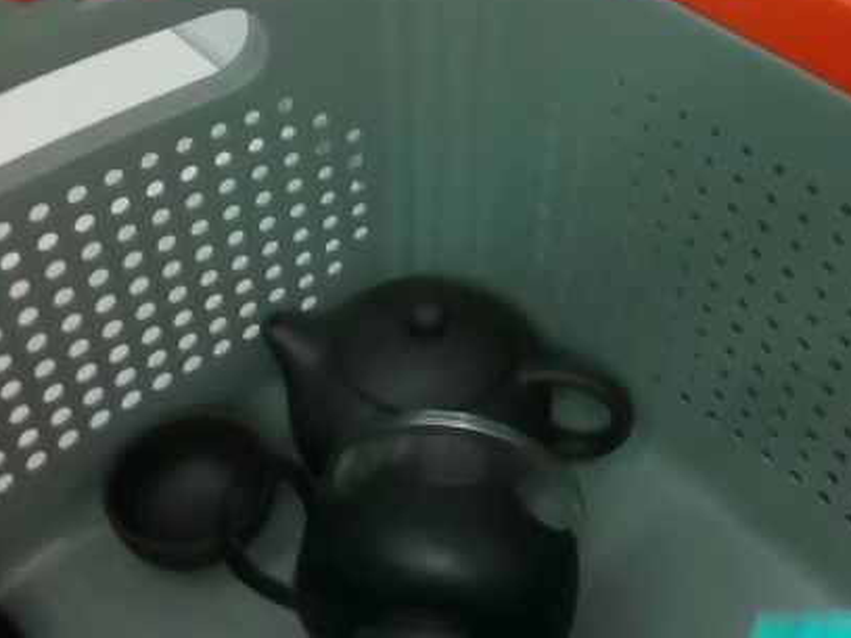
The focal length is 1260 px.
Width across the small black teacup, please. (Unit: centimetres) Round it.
~5cm
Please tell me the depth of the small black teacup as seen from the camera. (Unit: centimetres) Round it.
~39cm
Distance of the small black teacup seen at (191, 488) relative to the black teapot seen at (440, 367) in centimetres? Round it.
~9cm
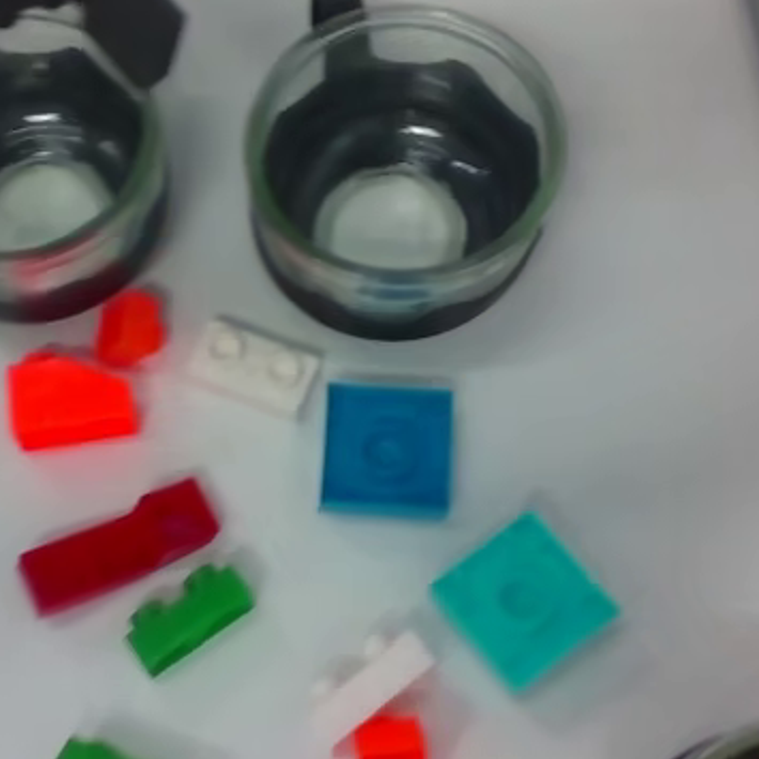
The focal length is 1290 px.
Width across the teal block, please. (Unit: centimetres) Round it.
~3cm
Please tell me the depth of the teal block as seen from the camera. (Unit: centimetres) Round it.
~31cm
